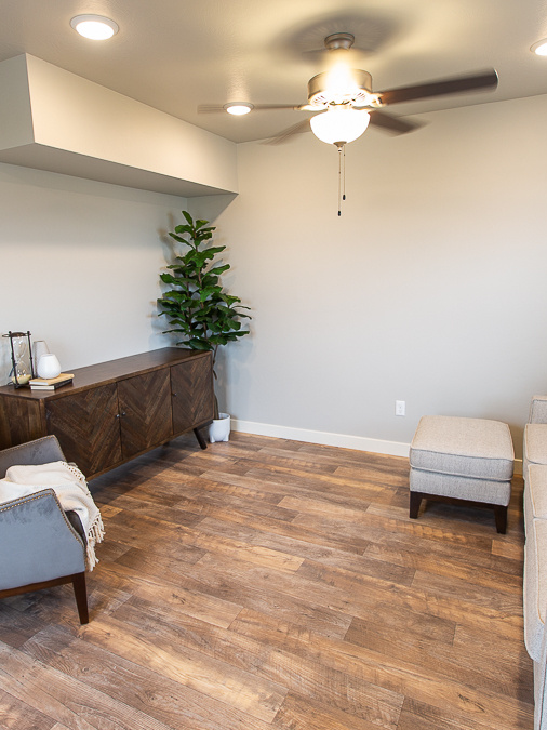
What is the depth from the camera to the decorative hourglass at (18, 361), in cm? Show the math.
Edge pixels: (15, 331), (23, 386)
Real size across the line of sight ≈ 33.0 cm
Size in pixels = √((23 - 15)² + (386 - 331)²) = 56 px
Focal length ≈ 500 px
Distance = focal length · real size / size in pixels = 500 · 33.0 / 56 = 294.6 cm
